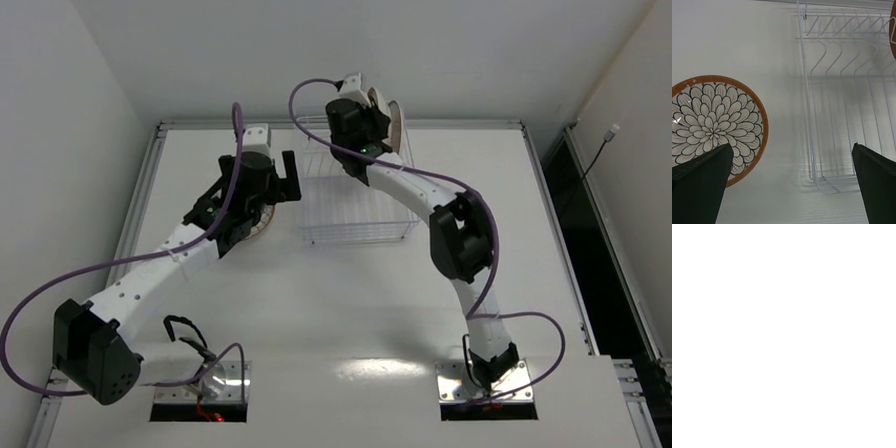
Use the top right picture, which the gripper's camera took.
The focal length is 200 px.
- the dish rack at pixel (x=840, y=102) horizontal side vs hand: right
- remaining stroke from the fingertips to the dish rack at pixel (x=840, y=102): 22.1 cm
